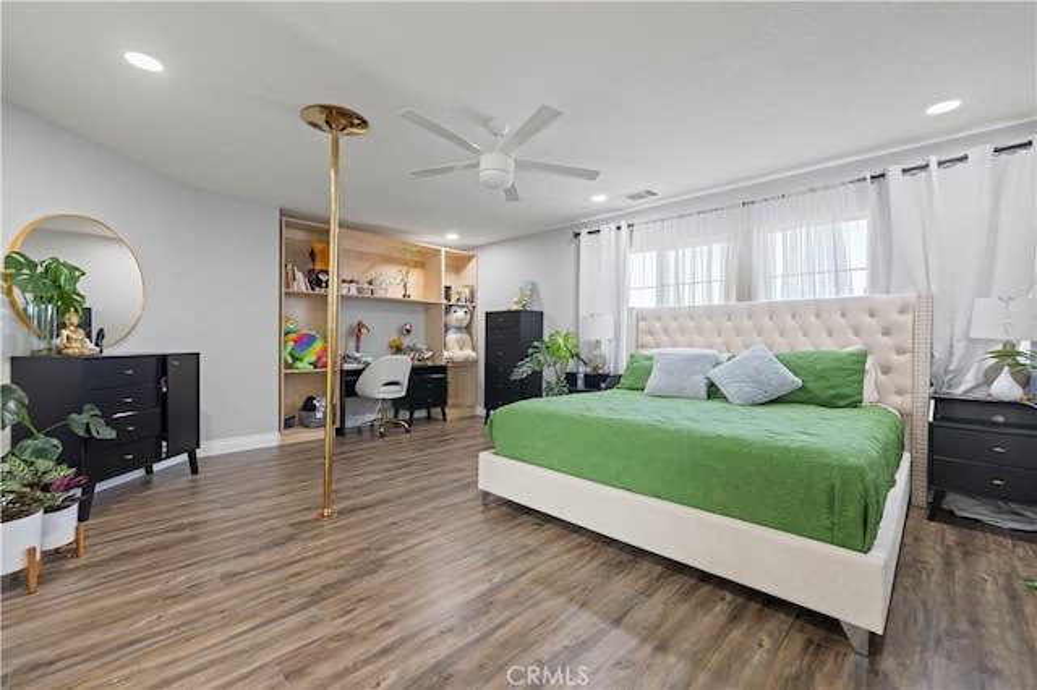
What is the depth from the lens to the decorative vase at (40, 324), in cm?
269.4
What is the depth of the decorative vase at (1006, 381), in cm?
260.7
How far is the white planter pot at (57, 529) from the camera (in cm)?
202.3
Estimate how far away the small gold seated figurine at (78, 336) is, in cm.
278.5
